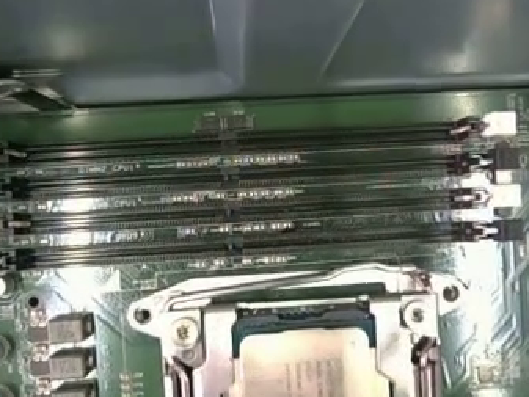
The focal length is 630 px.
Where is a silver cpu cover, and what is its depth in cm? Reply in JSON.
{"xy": [267, 367], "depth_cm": 18.2}
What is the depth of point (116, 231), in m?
0.185
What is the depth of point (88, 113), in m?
0.184
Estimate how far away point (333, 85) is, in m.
0.185
